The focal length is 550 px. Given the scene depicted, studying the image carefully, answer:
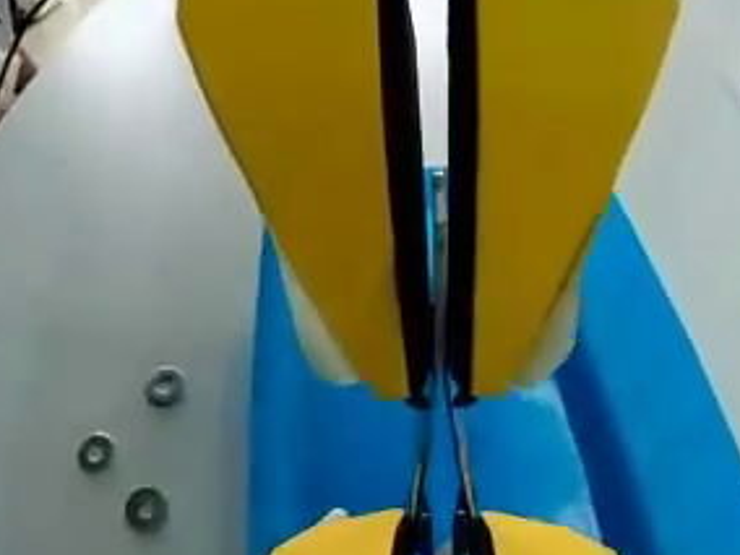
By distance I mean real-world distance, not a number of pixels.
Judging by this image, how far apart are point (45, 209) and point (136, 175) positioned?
0.058m

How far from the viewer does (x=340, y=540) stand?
9.3cm

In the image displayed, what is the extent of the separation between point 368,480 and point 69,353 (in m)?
0.136

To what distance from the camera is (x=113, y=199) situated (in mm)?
272

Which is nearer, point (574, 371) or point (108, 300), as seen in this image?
point (574, 371)

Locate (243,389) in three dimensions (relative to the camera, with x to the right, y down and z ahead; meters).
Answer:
(-0.047, 0.040, 0.195)

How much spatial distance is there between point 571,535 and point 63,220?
278 millimetres

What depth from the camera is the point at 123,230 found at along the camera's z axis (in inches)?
10.08

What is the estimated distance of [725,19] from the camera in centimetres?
45.9

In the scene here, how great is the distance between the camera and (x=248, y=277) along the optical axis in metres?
0.231

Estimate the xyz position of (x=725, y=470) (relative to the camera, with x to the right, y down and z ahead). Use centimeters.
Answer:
(8.9, 5.1, 11.3)

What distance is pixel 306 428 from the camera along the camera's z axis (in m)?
0.177

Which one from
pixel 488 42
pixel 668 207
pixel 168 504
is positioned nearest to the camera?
pixel 488 42

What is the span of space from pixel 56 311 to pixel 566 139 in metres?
0.240

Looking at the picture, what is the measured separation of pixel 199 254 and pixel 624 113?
0.220 metres

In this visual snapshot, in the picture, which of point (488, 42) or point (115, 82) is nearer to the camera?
point (488, 42)

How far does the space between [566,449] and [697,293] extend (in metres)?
0.104

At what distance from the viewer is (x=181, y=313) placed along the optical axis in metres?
0.220

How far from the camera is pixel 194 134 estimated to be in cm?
31.0

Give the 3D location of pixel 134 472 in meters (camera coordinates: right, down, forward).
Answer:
(-0.084, 0.068, 0.173)

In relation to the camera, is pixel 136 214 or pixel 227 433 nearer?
pixel 227 433

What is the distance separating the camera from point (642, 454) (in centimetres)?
15.4

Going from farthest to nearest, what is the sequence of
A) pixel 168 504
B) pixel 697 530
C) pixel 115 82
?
1. pixel 115 82
2. pixel 168 504
3. pixel 697 530
